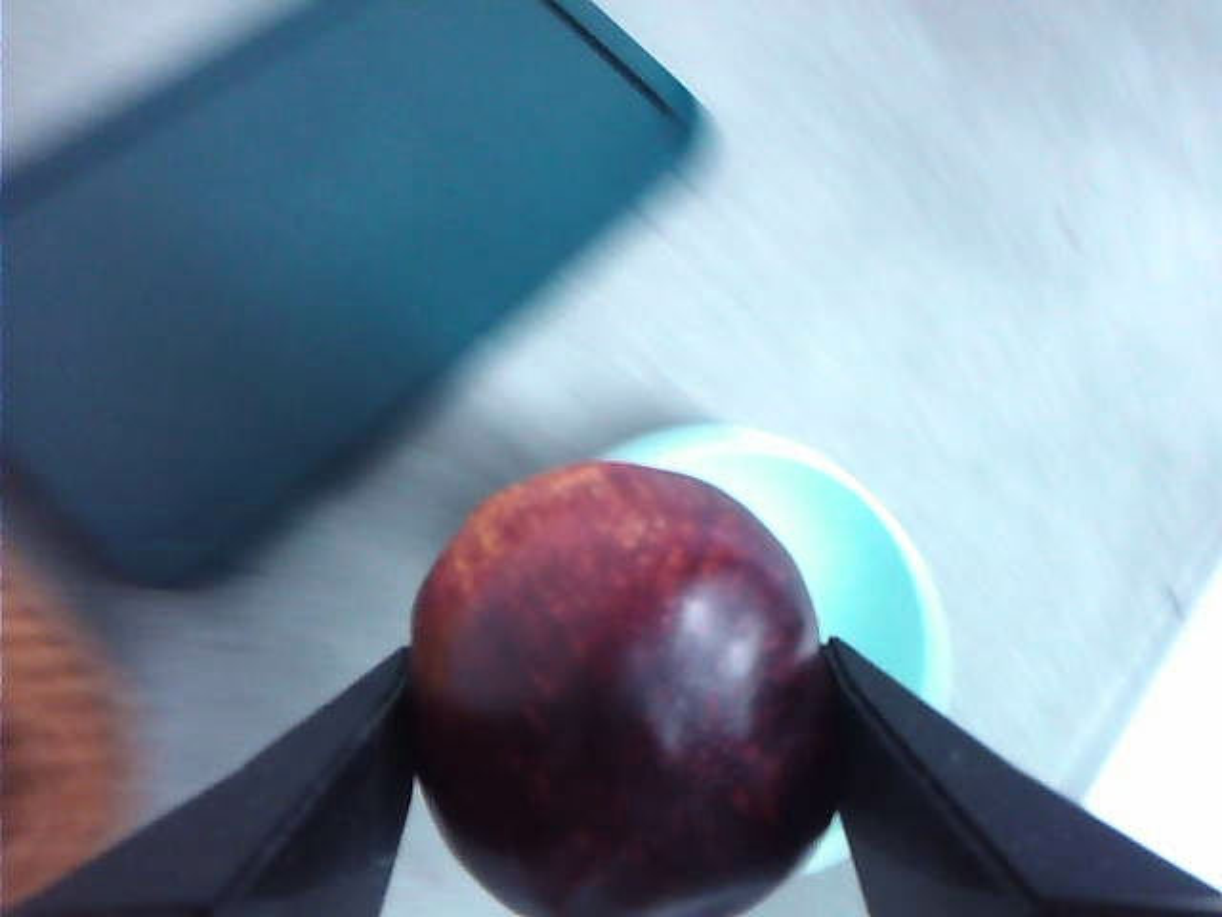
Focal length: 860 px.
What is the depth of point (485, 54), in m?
0.340
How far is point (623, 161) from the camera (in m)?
0.335
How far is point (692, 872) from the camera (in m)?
0.095
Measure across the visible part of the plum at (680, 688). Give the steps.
Actual span ≈ 5.1 cm
Opposite edges: (411, 688), (827, 688)
Span in pixels = 827 - 411 = 416 px
